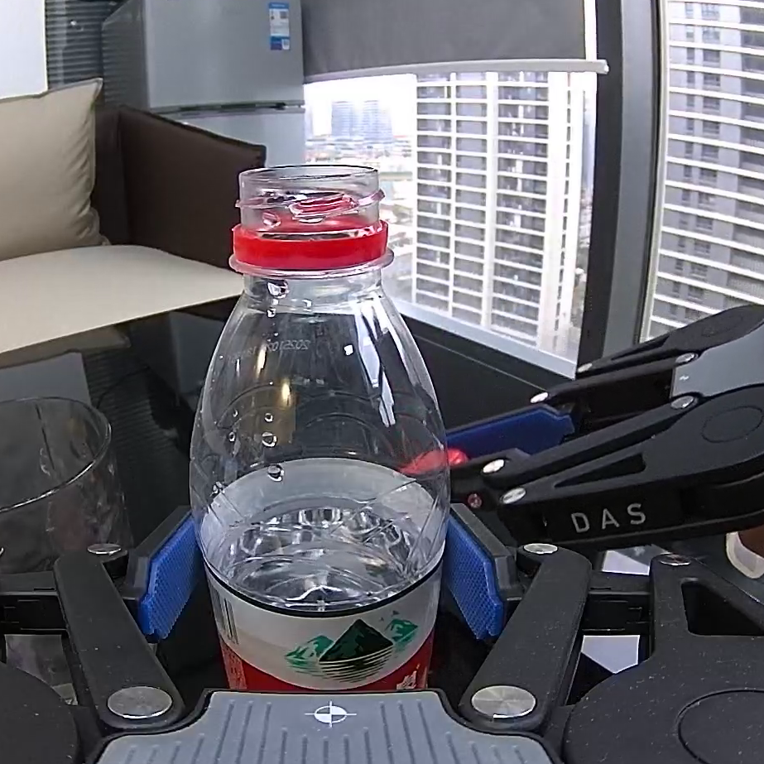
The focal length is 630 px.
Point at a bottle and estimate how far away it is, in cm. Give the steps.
Position in the image: (319, 473)
Edges: (194, 427), (442, 427)
Span in the image = 442 - 194 = 248 px
Actual span: about 5.2 cm
Depth = focal length * actual span / span in the image = 630 * 5.2 / 248 = 13.2 cm
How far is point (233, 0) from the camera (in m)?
1.465
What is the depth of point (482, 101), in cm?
130.8
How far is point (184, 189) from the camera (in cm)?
112.1
